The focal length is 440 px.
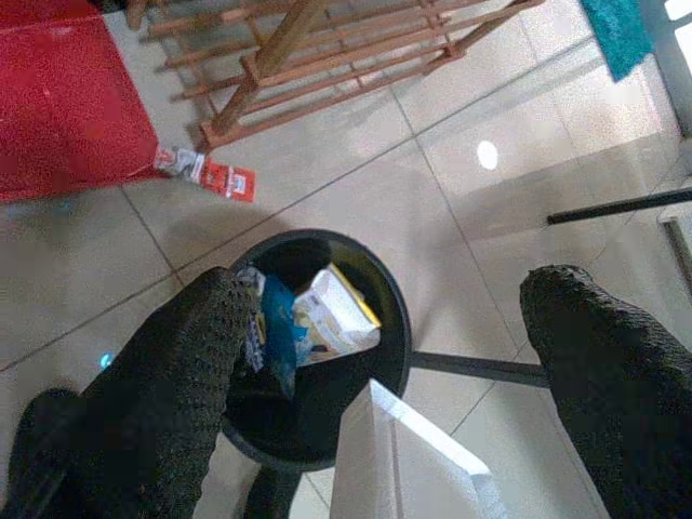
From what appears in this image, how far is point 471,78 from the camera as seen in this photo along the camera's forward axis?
3.280ft

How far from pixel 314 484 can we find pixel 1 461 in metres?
0.42

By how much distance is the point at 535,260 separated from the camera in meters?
1.06

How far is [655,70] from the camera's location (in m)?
1.50

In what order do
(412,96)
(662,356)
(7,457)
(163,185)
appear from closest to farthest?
(662,356), (7,457), (163,185), (412,96)

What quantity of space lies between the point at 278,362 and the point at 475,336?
0.52m

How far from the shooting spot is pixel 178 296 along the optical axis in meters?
0.08

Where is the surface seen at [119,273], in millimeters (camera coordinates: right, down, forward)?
(-314, 17, 596)

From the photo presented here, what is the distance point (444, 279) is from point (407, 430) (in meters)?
0.66

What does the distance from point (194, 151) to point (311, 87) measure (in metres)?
0.23

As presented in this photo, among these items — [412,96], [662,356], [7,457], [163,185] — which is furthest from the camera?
[412,96]

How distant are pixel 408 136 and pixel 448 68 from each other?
21.4 cm

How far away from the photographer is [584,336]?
0.253ft

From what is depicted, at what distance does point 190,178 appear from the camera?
641mm

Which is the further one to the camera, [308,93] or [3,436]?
[308,93]

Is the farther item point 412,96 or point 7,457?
point 412,96

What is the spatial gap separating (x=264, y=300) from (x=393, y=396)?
11.98 inches

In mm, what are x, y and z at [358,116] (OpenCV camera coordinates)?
(15, -270, 825)

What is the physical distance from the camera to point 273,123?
2.172 ft

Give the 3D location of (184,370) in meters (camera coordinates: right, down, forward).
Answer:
(-0.026, 0.017, 0.069)

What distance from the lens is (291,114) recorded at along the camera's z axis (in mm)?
682

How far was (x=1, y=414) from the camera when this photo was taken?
0.52 meters

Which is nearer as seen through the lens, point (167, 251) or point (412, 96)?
point (167, 251)
